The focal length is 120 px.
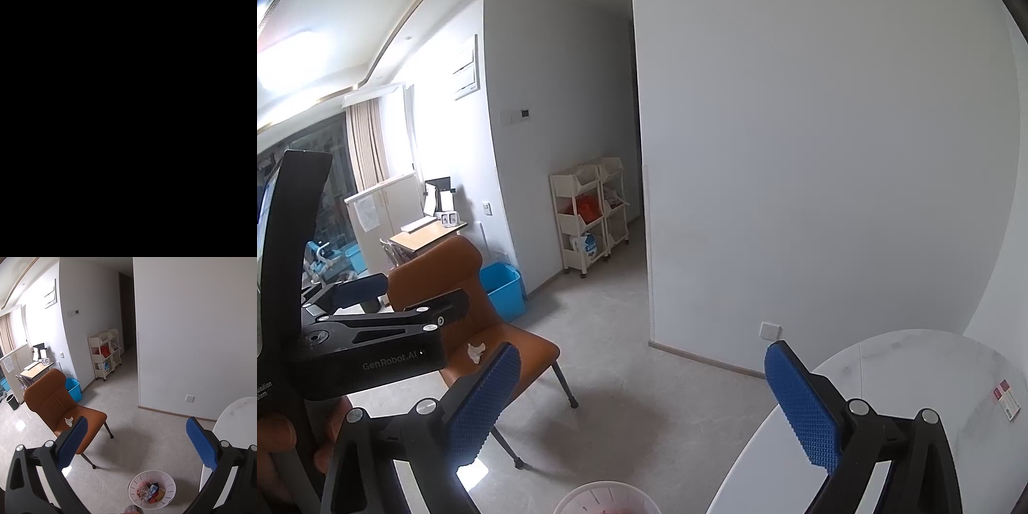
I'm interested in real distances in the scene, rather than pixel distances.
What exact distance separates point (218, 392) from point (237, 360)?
42.0cm

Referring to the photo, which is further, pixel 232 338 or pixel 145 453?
pixel 145 453

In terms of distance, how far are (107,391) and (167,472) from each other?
154.2cm

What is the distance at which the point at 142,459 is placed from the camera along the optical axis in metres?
1.09

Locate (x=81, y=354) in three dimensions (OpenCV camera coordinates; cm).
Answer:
(-79.4, -50.9, 189.8)

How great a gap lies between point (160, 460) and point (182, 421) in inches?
23.76

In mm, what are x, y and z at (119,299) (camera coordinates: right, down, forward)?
(-257, -2171, 2509)

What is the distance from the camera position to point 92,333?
79.26 inches

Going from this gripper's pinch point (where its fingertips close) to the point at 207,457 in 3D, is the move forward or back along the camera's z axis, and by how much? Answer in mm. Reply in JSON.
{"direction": "back", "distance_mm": 68}

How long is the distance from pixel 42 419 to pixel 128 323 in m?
3.18

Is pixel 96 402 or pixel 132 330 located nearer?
pixel 96 402

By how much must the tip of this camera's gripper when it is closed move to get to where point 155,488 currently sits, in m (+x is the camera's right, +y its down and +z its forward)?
(0.151, 0.630, 0.430)

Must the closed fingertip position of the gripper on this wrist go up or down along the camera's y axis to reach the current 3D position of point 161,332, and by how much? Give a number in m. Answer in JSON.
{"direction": "up", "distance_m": 0.516}

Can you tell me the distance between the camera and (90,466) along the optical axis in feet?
3.41

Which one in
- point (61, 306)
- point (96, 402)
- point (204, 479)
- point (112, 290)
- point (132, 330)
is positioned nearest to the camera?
point (204, 479)

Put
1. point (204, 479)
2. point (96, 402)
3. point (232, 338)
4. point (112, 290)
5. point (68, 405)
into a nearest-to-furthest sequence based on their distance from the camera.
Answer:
point (204, 479)
point (232, 338)
point (68, 405)
point (96, 402)
point (112, 290)

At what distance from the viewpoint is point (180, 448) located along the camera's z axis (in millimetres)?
1124

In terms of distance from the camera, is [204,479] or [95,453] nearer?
[204,479]

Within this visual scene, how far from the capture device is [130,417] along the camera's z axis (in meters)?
1.57

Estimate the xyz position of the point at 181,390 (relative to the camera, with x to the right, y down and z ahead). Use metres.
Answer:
(0.590, 0.059, 1.277)

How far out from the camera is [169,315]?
0.88 metres

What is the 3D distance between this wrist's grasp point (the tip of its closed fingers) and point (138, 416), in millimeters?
1497

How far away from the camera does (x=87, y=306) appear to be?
1695 mm

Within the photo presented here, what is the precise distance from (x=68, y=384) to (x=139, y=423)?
4.519 feet

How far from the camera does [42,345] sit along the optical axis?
1.68 m

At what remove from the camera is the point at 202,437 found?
72 millimetres

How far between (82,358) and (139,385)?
3.708 ft
